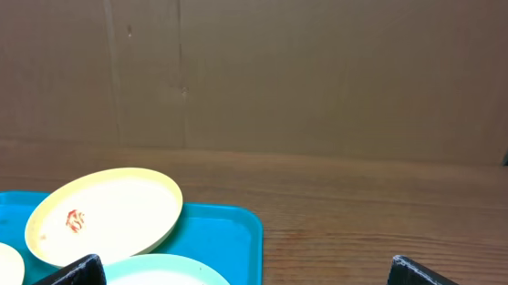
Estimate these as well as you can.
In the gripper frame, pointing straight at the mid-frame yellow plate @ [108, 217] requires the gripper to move down.
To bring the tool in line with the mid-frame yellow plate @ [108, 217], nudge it left.
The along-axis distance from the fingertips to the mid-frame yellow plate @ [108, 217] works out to 0.259 metres.
